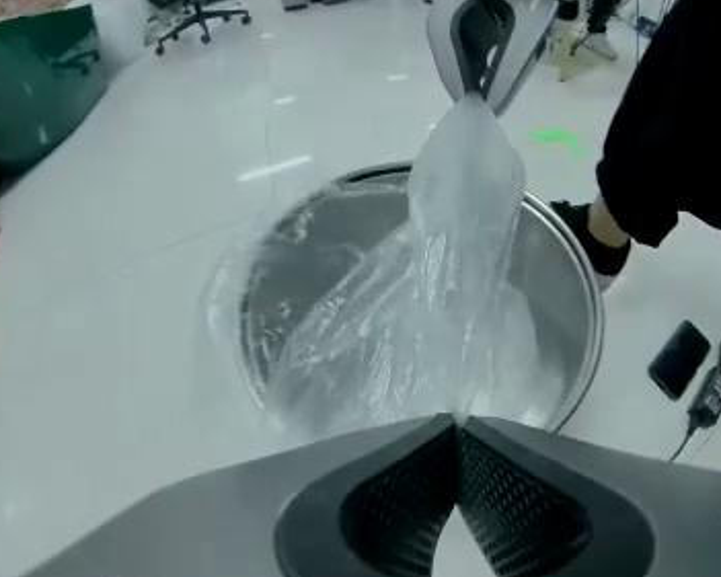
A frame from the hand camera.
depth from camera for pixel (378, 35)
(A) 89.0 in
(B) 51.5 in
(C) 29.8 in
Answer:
B
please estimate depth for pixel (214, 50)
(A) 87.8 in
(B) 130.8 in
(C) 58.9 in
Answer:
C
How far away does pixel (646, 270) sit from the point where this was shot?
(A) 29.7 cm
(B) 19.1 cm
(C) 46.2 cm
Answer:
C
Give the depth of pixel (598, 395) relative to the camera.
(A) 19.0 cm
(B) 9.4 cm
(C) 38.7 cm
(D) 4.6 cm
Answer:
C
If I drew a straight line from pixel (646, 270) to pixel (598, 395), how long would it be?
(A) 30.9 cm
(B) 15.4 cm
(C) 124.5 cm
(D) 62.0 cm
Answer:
A
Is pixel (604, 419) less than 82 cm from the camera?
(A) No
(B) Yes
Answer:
B
